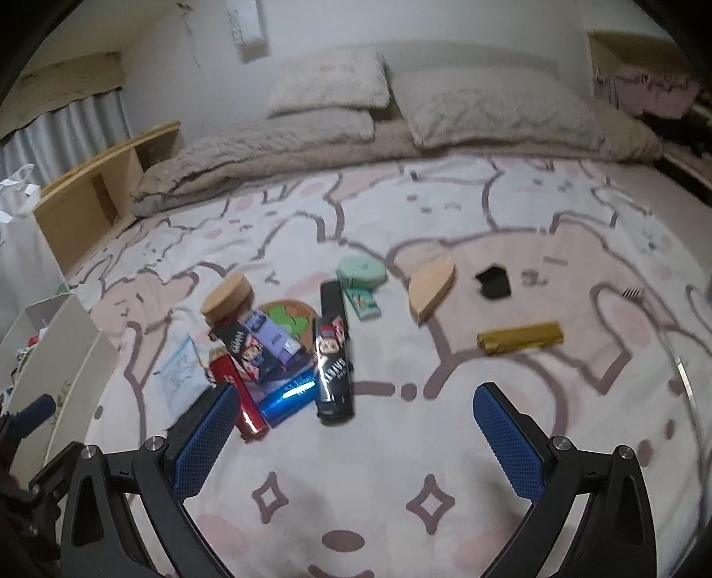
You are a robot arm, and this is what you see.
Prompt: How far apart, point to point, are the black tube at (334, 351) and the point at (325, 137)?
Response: Around 0.630 metres.

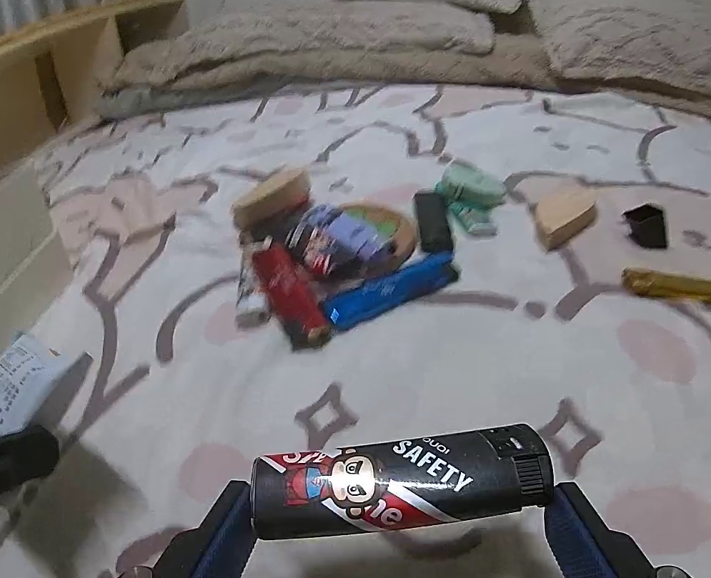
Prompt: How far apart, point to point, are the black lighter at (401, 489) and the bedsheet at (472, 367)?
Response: Around 0.099 metres.

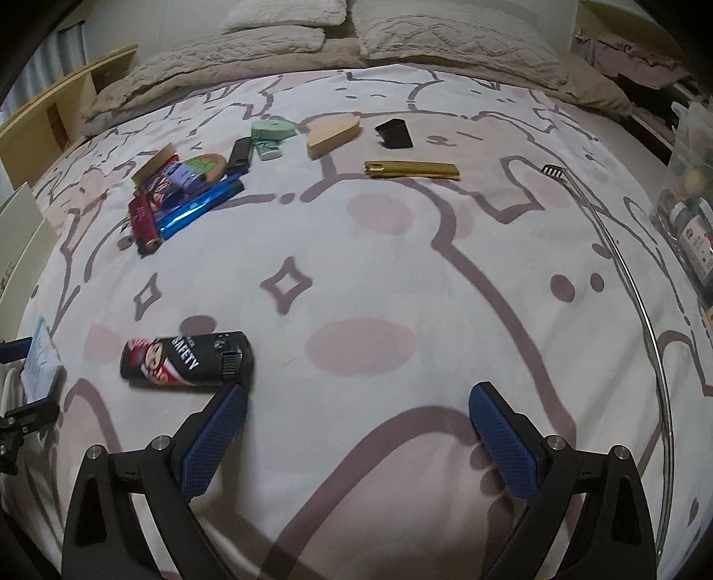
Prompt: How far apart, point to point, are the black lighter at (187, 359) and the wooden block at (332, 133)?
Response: Around 0.229 metres.

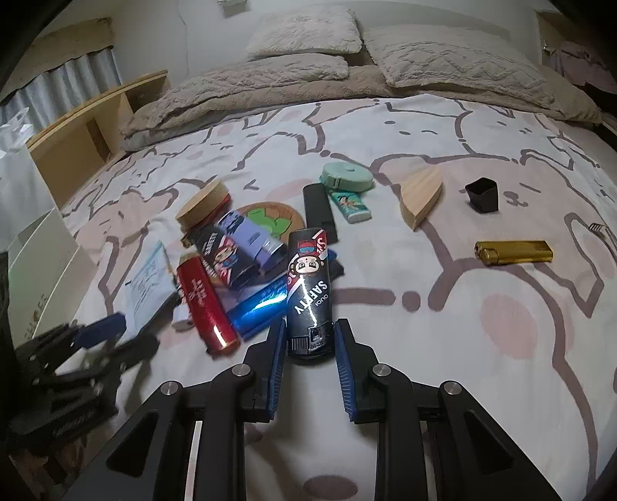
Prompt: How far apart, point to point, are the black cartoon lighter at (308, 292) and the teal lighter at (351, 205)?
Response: Around 0.096 metres.

